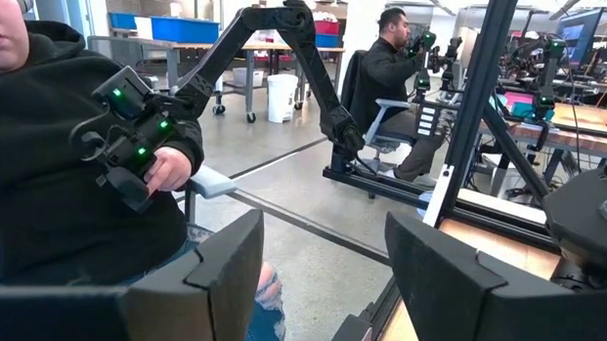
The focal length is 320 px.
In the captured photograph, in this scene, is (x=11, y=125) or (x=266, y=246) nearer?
(x=11, y=125)

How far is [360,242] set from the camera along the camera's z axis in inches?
78.54

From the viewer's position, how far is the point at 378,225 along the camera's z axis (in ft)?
7.193

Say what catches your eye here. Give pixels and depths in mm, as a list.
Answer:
- dark hoodie (66,162): 459 mm

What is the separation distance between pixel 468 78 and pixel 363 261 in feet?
4.719

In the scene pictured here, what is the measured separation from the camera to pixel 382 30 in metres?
2.084

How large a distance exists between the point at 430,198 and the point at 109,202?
1.911ft

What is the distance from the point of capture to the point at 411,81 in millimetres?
2214

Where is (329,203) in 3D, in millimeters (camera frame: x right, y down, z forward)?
(202, 254, 2448)

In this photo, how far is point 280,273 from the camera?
1678 mm

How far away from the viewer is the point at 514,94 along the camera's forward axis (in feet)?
6.757

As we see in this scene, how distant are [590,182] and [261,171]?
2767 millimetres

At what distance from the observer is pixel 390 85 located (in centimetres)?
209.7

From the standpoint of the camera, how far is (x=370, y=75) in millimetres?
2089

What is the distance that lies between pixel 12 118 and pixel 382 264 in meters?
1.744

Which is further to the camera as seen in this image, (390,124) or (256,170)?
(256,170)

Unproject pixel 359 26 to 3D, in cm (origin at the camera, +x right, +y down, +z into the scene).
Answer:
(83.3, -215.3, 474.8)
